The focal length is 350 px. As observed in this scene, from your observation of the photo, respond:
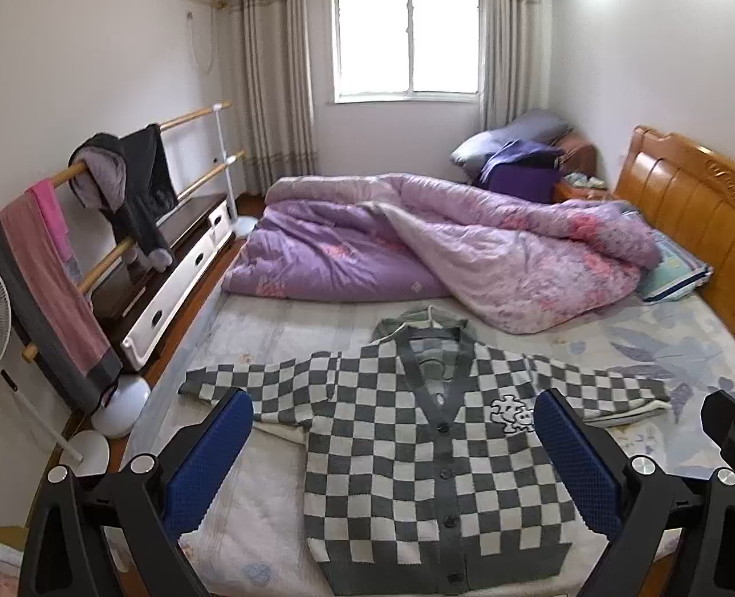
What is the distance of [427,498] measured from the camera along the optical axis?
57.1cm

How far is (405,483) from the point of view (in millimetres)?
602

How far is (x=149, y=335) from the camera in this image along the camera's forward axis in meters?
1.497

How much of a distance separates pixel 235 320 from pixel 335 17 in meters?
2.832

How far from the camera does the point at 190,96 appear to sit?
212.6cm

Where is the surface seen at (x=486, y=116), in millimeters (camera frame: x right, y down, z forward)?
(1035, -1631, 2704)

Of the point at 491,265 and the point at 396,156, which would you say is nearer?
the point at 491,265

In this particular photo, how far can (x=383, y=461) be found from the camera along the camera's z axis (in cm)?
64.4

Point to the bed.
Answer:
(697, 348)

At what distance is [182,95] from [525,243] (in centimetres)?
251.1

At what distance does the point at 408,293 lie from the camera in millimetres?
1097

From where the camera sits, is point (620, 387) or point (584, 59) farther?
point (584, 59)

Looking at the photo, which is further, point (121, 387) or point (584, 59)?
point (584, 59)

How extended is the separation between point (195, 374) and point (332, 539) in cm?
56.0

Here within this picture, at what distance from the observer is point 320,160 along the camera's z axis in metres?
3.092

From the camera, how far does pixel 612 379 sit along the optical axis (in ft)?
2.506

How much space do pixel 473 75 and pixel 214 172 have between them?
94.64 inches

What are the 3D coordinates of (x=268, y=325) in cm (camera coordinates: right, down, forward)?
(-30.1, 8.2, 103.3)
